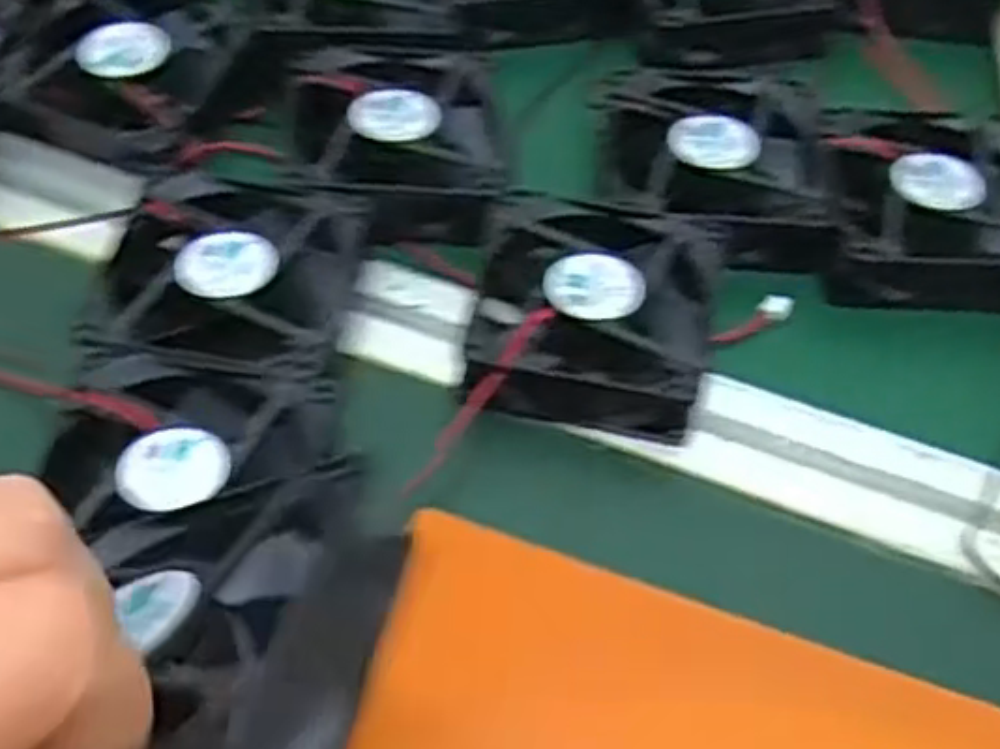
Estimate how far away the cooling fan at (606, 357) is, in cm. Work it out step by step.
Endpoints: (473, 306), (711, 349)
Real span ≈ 8.2 cm
Span in pixels = √((711 − 473)² + (349 − 306)²) = 242 px
Focal length ≈ 1160 px
Depth = focal length × real span ÷ span in pixels = 1160 × 8.2 ÷ 242 = 39.3 cm
